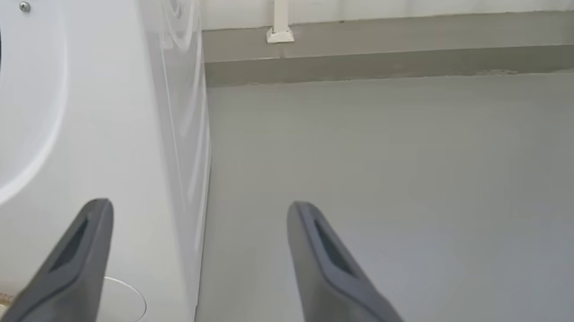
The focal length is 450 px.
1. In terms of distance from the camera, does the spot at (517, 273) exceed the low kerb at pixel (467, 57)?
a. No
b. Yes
a
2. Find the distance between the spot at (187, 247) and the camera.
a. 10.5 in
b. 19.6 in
b
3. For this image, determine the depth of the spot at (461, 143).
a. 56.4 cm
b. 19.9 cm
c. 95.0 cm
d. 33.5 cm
c
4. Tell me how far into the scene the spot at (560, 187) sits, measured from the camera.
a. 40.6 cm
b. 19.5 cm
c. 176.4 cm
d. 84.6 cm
d
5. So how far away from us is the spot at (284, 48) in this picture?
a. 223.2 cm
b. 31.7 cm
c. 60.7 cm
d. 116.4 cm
d
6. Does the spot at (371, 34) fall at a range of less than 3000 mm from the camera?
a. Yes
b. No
a
